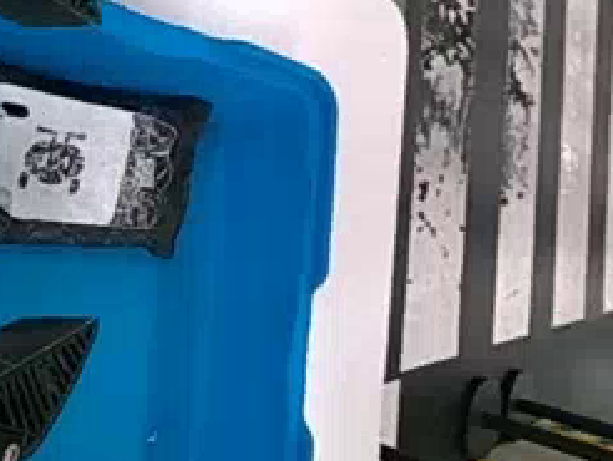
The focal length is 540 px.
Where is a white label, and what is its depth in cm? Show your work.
Pixel: (51, 143)
Endpoints: (34, 217), (62, 98)
Apparent size = √((62 - 34)² + (217 - 98)²) = 122 px
Actual size ≈ 5.4 cm
Distance = focal length × actual size / apparent size = 540 × 5.4 / 122 = 23.9 cm
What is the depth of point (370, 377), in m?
0.464
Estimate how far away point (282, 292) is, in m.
0.305
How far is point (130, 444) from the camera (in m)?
0.302
